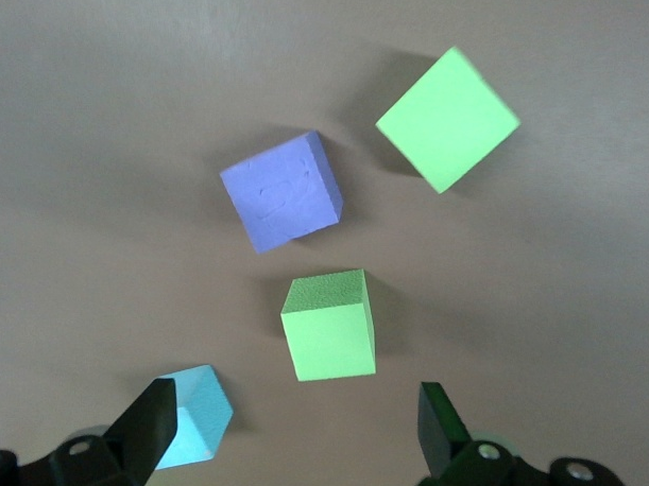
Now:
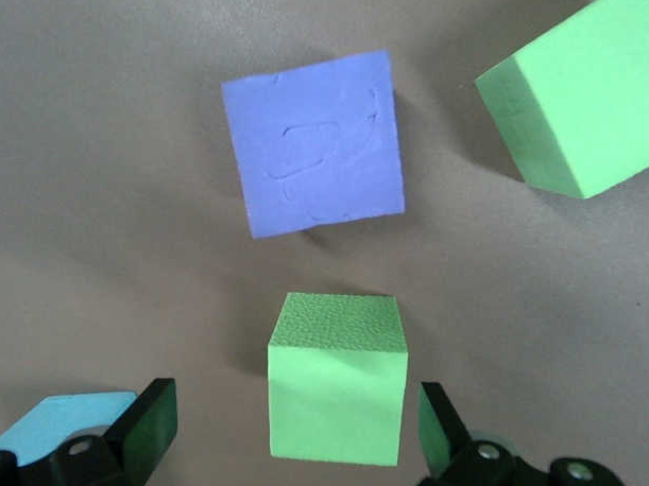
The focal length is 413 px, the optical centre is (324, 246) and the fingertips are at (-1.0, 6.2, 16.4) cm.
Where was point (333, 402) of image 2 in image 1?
[327, 340]
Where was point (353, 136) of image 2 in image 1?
[298, 186]
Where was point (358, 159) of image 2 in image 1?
[305, 198]
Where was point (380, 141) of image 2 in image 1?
[314, 185]
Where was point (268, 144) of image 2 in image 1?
[253, 200]
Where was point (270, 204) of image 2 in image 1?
[262, 233]
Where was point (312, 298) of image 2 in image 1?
[308, 280]
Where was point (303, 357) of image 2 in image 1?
[302, 317]
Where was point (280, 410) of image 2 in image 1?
[297, 351]
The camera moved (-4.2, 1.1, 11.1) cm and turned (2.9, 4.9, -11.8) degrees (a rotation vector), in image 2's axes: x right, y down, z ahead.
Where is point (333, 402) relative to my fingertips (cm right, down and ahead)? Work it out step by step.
In image 1: (327, 340)
Lens distortion: small
Without the rotation = (327, 340) rotated by (-2.9, -4.9, 11.8) degrees = (270, 358)
Disparity in x = 270 − 333 = -63 px
Pixels from centre = 270 − 324 = -54 px
Depth = (focal length × move right − pixels from centre × move ahead) ÷ disparity = (413 × (-4.2) − (-54) × 11.1) ÷ (-63) = (-1734.6 − (-599.4)) ÷ (-63) = -1135.2 ÷ (-63) = 18.0 cm
Right of the camera = (x − centre x) × depth ÷ focal length = (333 − 324) × 18.0 ÷ 413 = 0.4 cm
Down from the camera = (y − centre y) × depth ÷ focal length = (402 − 246) × 18.0 ÷ 413 = 6.8 cm
Offset = (right, down, depth) − fingertips = (0.4, 6.8, 18.0) − (-1.0, 6.2, 16.4) = (1.4, 0.6, 1.6) cm
Would the fingertips close on that exact spot? maybe
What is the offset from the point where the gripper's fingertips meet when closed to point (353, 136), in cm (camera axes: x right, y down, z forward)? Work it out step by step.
In image 1: (298, 186)
Lens distortion: small
Without the rotation = (298, 186) rotated by (-2.9, -4.9, 11.8) degrees = (274, 199)
Disparity in x = 274 − 353 = -79 px
Pixels from centre = 274 − 324 = -50 px
Depth = (focal length × move right − pixels from centre × move ahead) ÷ disparity = (413 × (-4.2) − (-50) × 11.1) ÷ (-79) = (-1734.6 − (-555)) ÷ (-79) = -1179.6 ÷ (-79) = 14.9 cm
Right of the camera = (x − centre x) × depth ÷ focal length = (353 − 324) × 14.9 ÷ 413 = 1.0 cm
Down from the camera = (y − centre y) × depth ÷ focal length = (136 − 246) × 14.9 ÷ 413 = -4.0 cm
Offset = (right, down, depth) − fingertips = (1.0, -4.0, 14.9) − (-1.0, 6.2, 16.4) = (2.0, -10.2, -1.5) cm
Would the fingertips close on that exact spot? no
